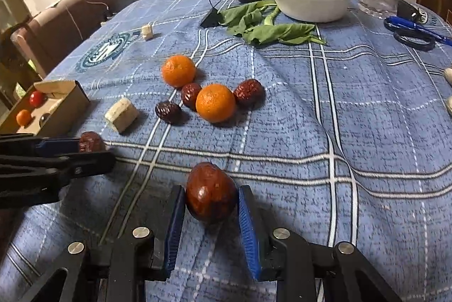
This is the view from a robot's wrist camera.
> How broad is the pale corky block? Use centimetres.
3.0 centimetres.
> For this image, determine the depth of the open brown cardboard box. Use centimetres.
23.0 centimetres.
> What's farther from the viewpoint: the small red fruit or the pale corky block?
The small red fruit.
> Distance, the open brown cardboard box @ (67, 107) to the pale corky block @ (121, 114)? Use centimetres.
10.2 centimetres.
